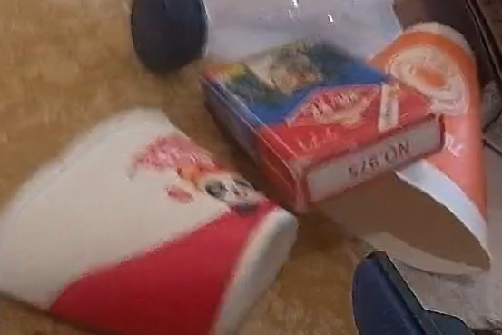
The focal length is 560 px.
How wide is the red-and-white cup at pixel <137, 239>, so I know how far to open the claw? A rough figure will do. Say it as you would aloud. Seventy-one millimetres.
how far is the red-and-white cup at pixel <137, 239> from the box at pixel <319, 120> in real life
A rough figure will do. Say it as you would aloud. Sixty-nine millimetres.
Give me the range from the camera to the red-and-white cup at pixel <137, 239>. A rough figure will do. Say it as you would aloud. One hundred forty-three millimetres.
